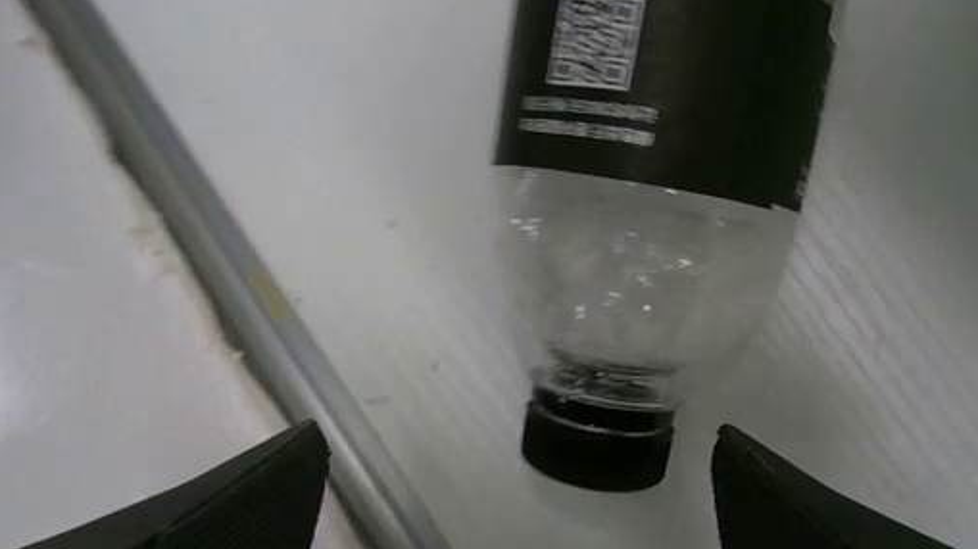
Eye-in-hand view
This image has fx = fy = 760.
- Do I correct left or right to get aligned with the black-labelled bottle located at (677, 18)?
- Right.
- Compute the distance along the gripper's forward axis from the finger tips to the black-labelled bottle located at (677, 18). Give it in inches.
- The black-labelled bottle located at (677, 18) is 1.5 in ahead.
